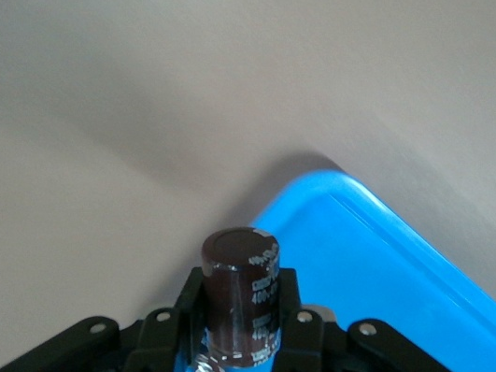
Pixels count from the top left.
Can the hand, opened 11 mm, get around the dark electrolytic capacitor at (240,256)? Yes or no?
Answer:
no
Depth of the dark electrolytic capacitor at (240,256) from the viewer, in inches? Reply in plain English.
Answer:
The dark electrolytic capacitor at (240,256) lies at roughly 5.2 in from the camera.
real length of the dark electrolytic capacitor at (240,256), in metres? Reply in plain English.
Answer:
The true length of the dark electrolytic capacitor at (240,256), not its pixel size, is 0.053 m.
